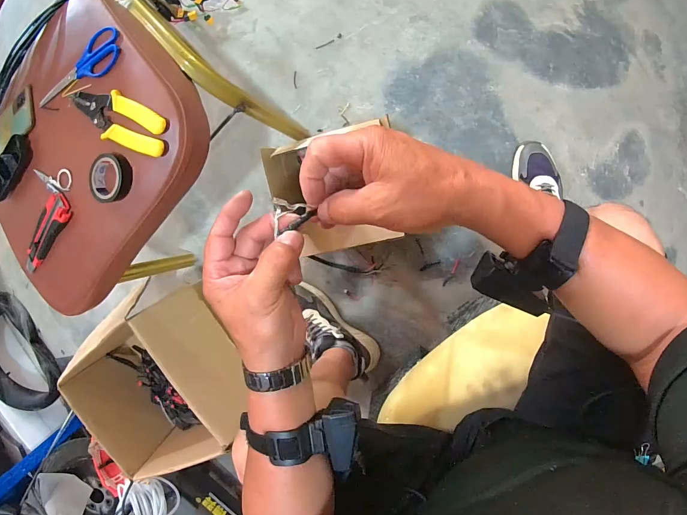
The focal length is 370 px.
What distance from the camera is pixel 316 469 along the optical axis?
301 mm

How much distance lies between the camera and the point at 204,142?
37.1cm

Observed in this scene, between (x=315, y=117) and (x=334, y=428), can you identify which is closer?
(x=334, y=428)

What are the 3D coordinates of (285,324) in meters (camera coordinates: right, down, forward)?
(-0.045, 0.052, 0.282)

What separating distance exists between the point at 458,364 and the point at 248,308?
366mm

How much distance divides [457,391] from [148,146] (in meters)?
0.508

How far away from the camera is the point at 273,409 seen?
0.296 meters

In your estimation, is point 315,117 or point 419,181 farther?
point 315,117

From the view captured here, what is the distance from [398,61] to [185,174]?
1.760ft

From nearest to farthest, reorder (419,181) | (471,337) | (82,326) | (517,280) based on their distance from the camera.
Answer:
(419,181) < (517,280) < (471,337) < (82,326)

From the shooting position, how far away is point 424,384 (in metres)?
0.529

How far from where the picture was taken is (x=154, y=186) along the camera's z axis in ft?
1.129

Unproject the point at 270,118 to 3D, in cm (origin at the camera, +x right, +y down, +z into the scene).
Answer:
(-11.1, -21.3, 53.2)

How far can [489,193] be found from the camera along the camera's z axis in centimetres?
23.0

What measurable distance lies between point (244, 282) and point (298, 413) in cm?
12.8

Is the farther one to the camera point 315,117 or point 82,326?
point 82,326

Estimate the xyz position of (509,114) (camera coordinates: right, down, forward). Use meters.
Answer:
(0.347, -0.297, 0.671)

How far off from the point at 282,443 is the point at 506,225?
25.4 cm

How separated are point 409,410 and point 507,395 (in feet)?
0.500

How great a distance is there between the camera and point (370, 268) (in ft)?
2.592

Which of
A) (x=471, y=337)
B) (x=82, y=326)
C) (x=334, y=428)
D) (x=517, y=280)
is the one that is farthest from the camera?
(x=82, y=326)

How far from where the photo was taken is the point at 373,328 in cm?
82.0

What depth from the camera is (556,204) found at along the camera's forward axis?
226mm
